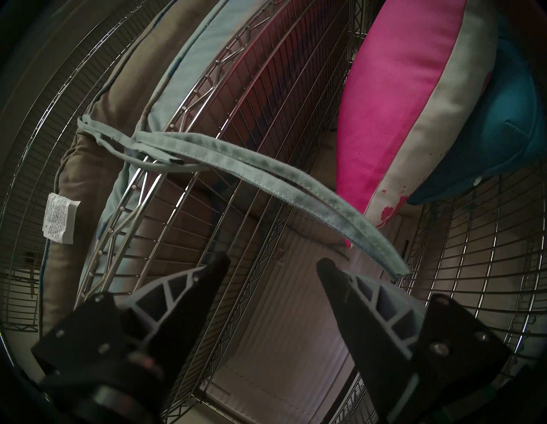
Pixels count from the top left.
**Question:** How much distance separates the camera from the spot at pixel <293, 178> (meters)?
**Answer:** 0.120m

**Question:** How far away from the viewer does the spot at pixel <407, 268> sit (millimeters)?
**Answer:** 102mm

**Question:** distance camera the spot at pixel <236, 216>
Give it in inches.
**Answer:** 13.9in

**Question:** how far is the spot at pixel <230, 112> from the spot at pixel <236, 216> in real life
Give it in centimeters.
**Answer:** 17.2cm

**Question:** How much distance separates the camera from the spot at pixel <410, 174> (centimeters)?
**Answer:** 24.3cm

